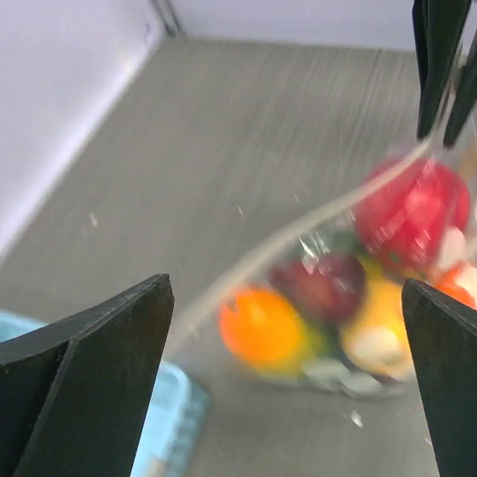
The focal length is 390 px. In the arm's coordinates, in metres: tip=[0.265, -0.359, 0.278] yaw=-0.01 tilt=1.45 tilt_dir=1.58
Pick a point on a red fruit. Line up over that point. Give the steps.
Red fruit: at (326, 288)
Spot straight below the gripper: (346, 402)
Error right in the image: about 0.004 m
Error up in the image: about 0.044 m
Image right, in the arm's axes = (cos(yaw), sin(yaw)) = (cos(-0.01), sin(-0.01)) = (1.000, -0.010)
Image up, in the arm's axes = (-sin(yaw), cos(yaw)) = (0.010, 1.000)
Move = error right * image right + error up * image up = 0.004 * (1.000, -0.010) + 0.044 * (0.010, 1.000) = (0.004, 0.044) m
New position = tip + move = (0.265, -0.359) + (0.004, 0.044) = (0.269, -0.315) m
Length of the move = sqrt(0.004^2 + 0.044^2) = 0.044 m
Lined up already (within 0.02 m)? 0.044 >= 0.02, so no
